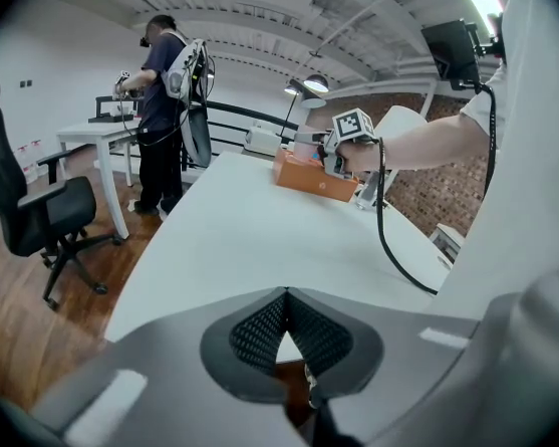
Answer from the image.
- How far does the camera sit from point x=379, y=143 (m)?
- 0.262 metres
- Distance of the standing person located at x=170, y=108 from camera < 1.4 metres? (Y/N)
- Y
- Depth of point x=308, y=257 from the viewer (m)?
- 0.211 metres
